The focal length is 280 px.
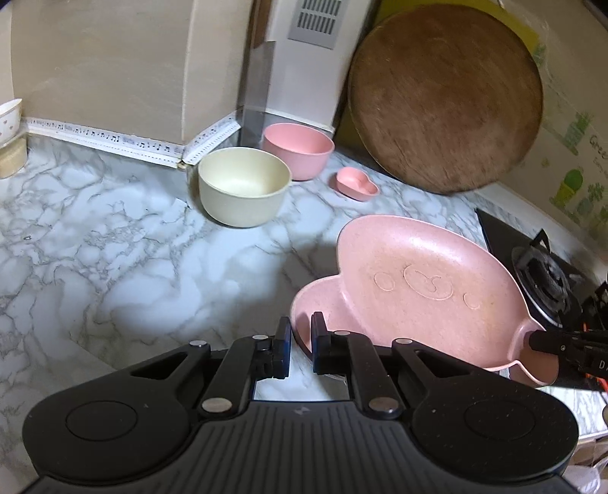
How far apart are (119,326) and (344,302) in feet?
0.65

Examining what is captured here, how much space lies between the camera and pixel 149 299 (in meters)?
0.24

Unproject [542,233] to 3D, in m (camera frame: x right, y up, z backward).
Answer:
(0.521, 0.041, -0.448)

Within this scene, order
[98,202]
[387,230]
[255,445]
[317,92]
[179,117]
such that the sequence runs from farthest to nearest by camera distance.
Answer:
[317,92] → [98,202] → [179,117] → [387,230] → [255,445]

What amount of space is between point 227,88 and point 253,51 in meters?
0.07

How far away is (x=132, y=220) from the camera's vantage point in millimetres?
300

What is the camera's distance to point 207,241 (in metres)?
0.31

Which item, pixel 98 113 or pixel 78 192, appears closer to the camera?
pixel 98 113

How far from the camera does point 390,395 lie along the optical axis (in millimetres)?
62

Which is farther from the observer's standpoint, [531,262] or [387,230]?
[531,262]

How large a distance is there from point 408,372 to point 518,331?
18.6 cm

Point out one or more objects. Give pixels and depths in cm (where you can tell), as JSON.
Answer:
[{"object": "small pink heart-shaped dish", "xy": [356, 185], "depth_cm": 45.5}, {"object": "pink bowl", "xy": [298, 148]}, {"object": "pink bear-face plate", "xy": [422, 289], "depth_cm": 22.2}, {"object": "round wooden chopping board", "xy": [445, 95], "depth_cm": 37.5}, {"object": "cream bowl", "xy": [241, 186]}]

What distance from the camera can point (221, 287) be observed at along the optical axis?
27.1 cm

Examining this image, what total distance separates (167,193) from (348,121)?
0.36 metres

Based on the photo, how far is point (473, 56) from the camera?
1.014 ft

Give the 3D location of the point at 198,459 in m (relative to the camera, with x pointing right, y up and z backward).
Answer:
(-0.019, -0.039, -0.041)

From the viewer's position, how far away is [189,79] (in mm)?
245

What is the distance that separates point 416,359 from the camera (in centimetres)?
8.1
